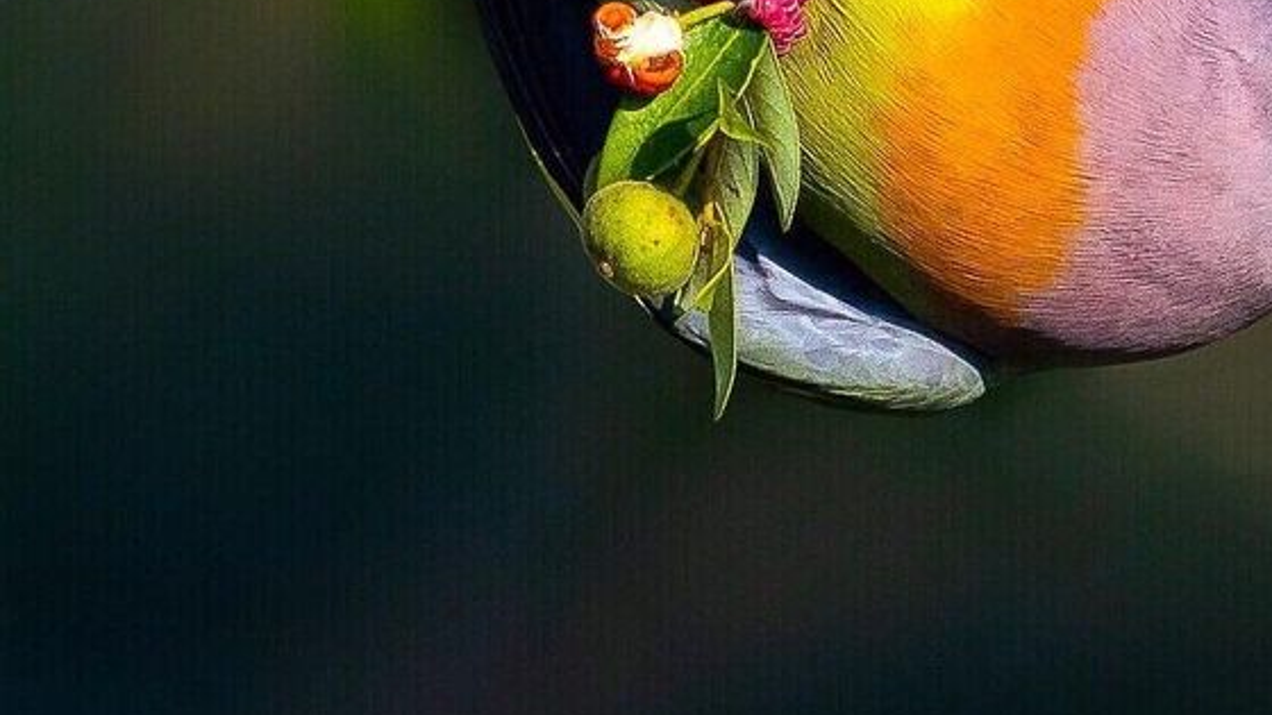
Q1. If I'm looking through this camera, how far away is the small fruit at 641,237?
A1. 50.3 centimeters

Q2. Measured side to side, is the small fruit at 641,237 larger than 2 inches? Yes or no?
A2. no

